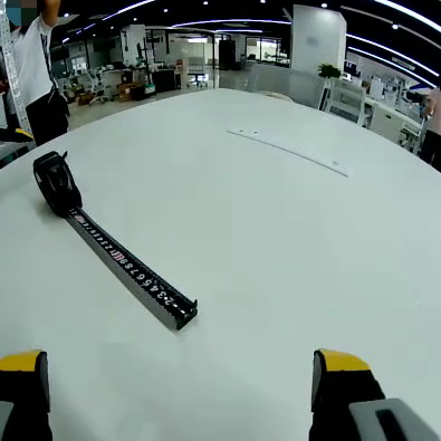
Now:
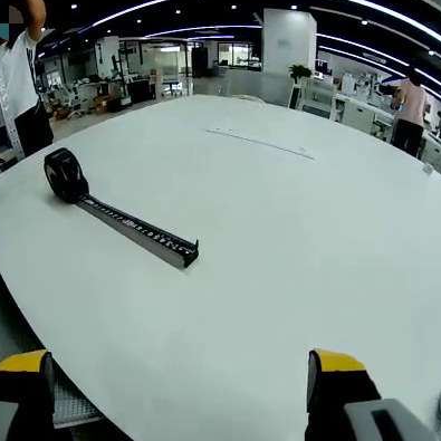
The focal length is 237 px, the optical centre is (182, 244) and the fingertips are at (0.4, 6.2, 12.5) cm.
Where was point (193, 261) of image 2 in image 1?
[189, 321]
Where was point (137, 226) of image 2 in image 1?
[127, 262]
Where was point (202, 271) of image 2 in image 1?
[200, 336]
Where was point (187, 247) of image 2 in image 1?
[183, 304]
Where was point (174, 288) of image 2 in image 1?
[165, 351]
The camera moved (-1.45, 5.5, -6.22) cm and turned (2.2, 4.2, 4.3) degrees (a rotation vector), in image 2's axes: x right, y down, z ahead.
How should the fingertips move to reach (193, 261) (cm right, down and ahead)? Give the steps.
In image 1: (189, 321)
Lens distortion: small
Corrected for the turn = (189, 321) rotated by (-2.2, -4.2, -4.3) degrees = (178, 331)
Parallax in y = 331 - 261 = 70 px
Pixels from centre = 331 - 244 = 87 px
Depth = (focal length * move down - pixels from centre * move ahead) / parallax = (237 * 5.5 - 87 * (-6.22)) / 70 = (1303.5 - (-541.14)) / 70 = 1844.64 / 70 = 26.4 cm
Right of the camera = (x - centre x) * depth / focal length = (193 - 182) * 26.4 / 237 = 1.2 cm
Down from the camera = (y - centre y) * depth / focal length = (261 - 244) * 26.4 / 237 = 1.9 cm
Offset = (right, down, depth) - fingertips = (1.2, 1.9, 26.4) - (0.4, 6.2, 12.5) = (0.8, -4.3, 13.9) cm
Is that point where the fingertips would close? no
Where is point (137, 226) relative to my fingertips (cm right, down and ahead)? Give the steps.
In image 1: (127, 262)
Lens distortion: small
Corrected for the turn = (127, 262) rotated by (-2.2, -4.2, -4.3) degrees = (110, 276)
Parallax in y = 276 - 226 = 50 px
Pixels from centre = 276 - 244 = 32 px
Depth = (focal length * move down - pixels from centre * move ahead) / parallax = (237 * 5.5 - 32 * (-6.22)) / 50 = (1303.5 - (-199.04)) / 50 = 1502.54 / 50 = 30.1 cm
Right of the camera = (x - centre x) * depth / focal length = (137 - 182) * 30.1 / 237 = -5.7 cm
Down from the camera = (y - centre y) * depth / focal length = (226 - 244) * 30.1 / 237 = -2.3 cm
Offset = (right, down, depth) - fingertips = (-5.7, -2.3, 30.1) - (0.4, 6.2, 12.5) = (-6.1, -8.5, 17.6) cm
Is that point where the fingertips would close? no
